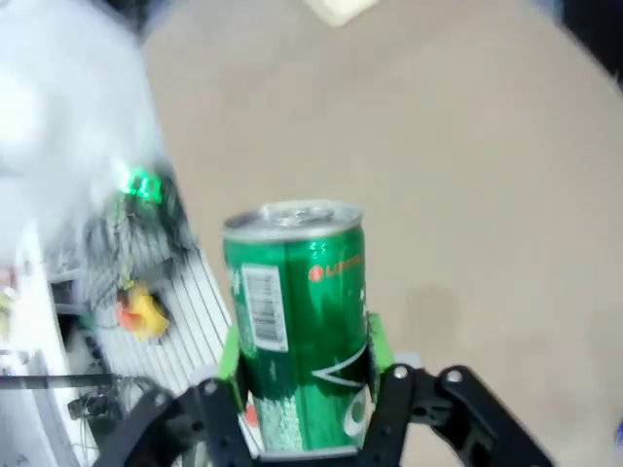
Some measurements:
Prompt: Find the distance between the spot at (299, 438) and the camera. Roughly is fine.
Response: 0.14 m

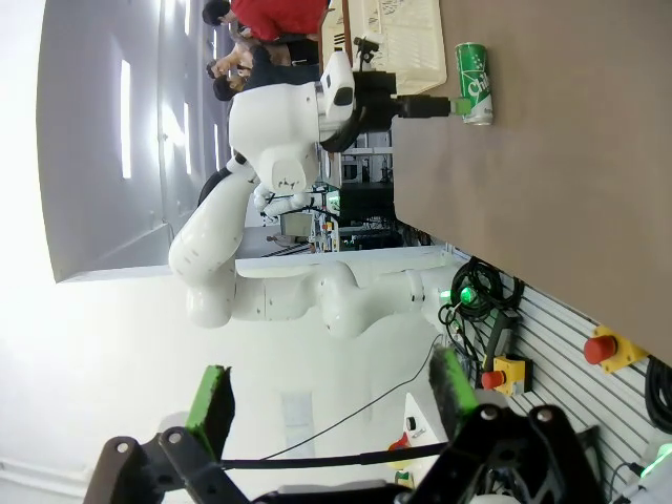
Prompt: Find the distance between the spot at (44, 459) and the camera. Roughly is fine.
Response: 1.10 m

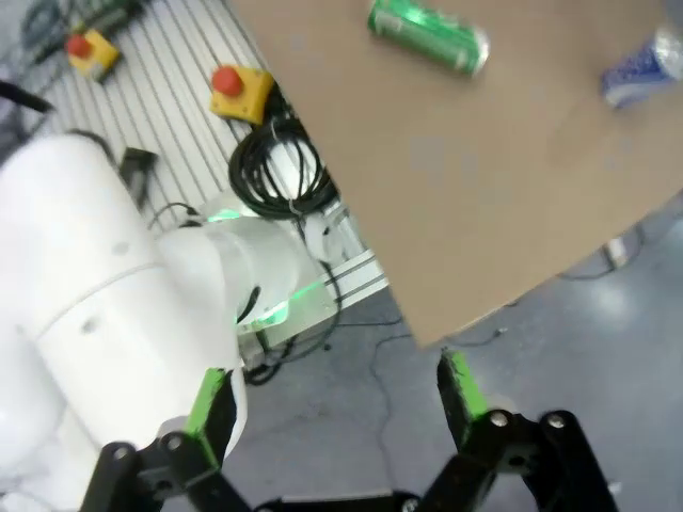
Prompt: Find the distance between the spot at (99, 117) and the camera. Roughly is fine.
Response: 0.57 m

